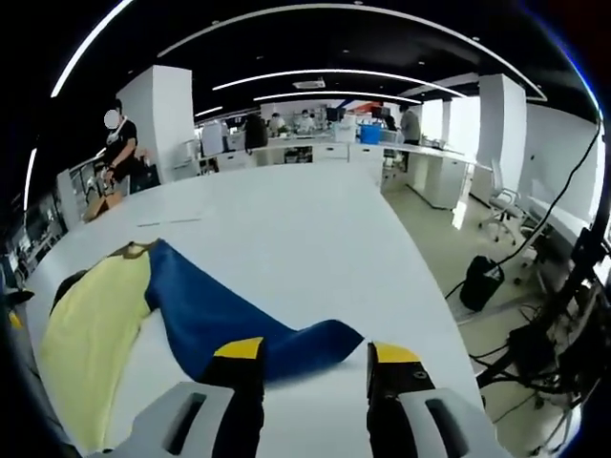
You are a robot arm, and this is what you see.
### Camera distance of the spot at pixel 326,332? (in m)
0.16 metres

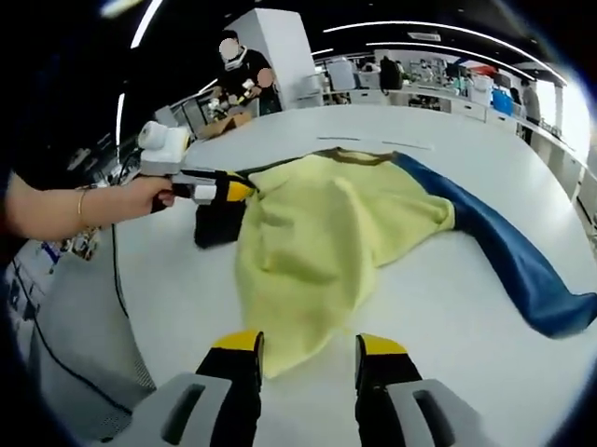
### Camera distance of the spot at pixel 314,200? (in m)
0.21 metres

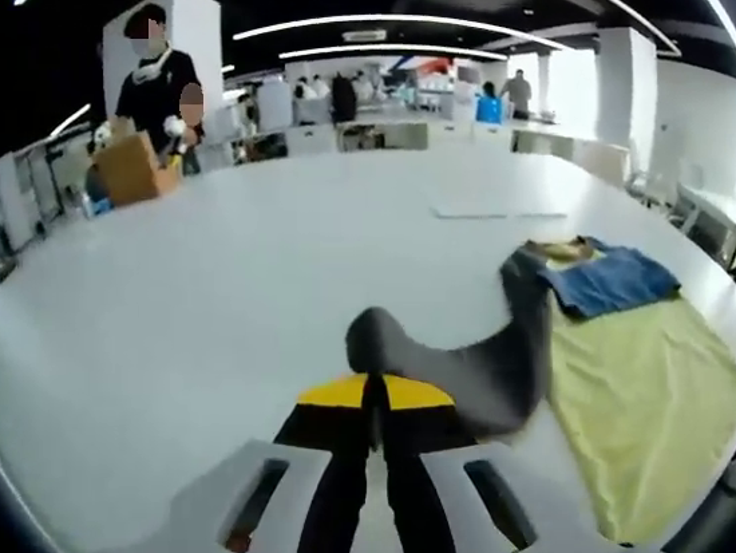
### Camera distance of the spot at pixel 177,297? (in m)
0.35 metres

